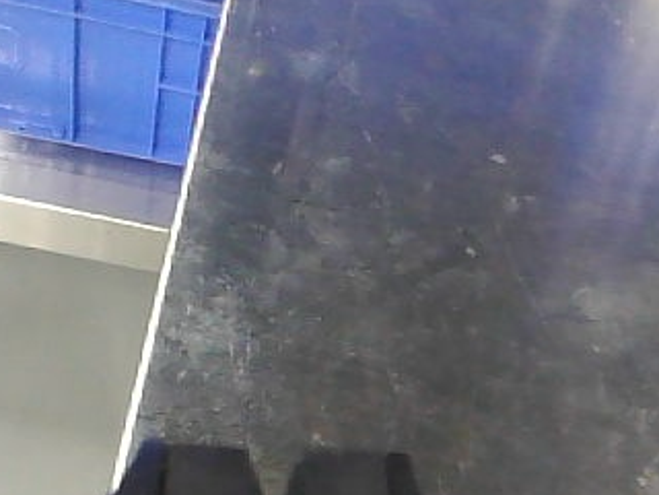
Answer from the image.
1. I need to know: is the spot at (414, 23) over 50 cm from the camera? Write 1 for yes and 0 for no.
0
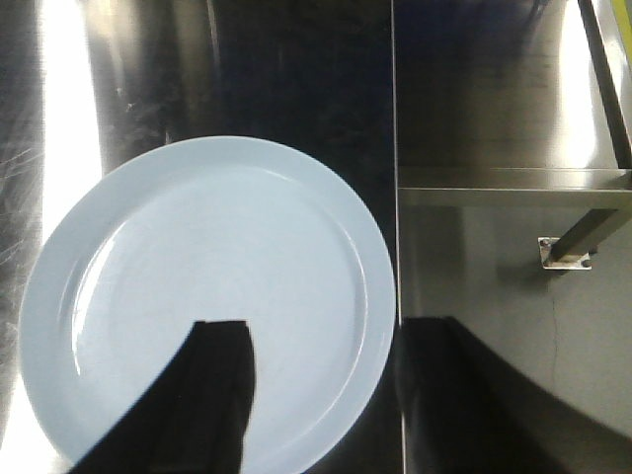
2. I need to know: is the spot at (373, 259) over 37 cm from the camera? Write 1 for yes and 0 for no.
0
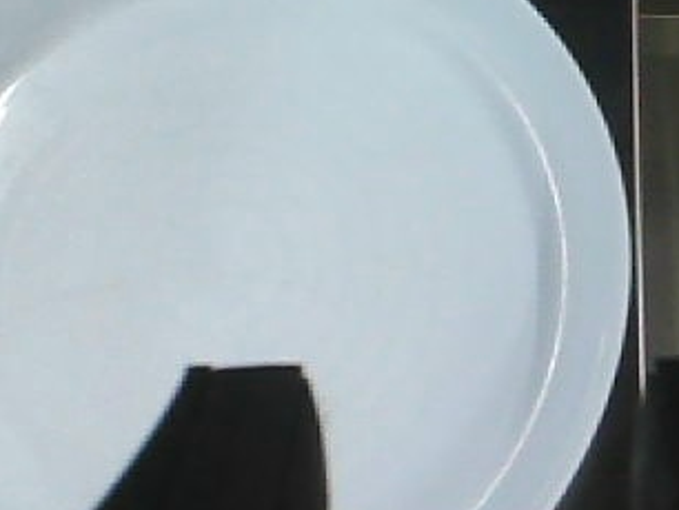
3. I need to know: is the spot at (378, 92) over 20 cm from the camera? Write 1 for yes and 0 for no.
1
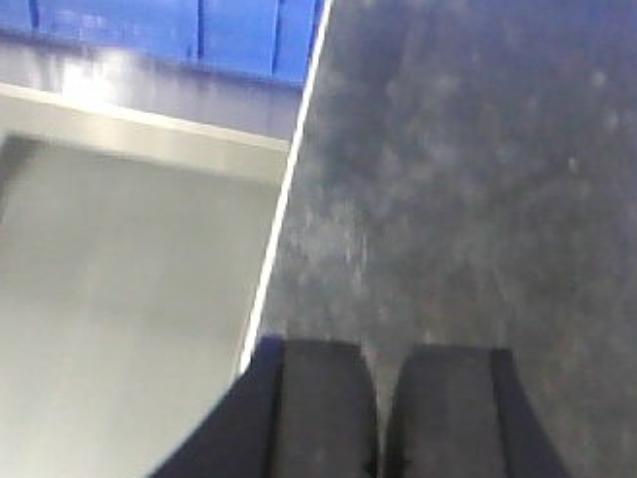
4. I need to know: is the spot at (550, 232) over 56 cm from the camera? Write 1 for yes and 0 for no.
0
